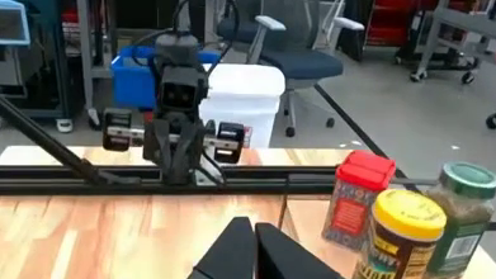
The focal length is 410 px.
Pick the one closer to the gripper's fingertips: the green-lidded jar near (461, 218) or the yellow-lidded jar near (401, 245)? the yellow-lidded jar
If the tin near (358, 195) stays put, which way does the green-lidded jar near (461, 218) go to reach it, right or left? left
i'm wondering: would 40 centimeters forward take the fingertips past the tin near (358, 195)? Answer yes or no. yes
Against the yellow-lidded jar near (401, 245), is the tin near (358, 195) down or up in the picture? up
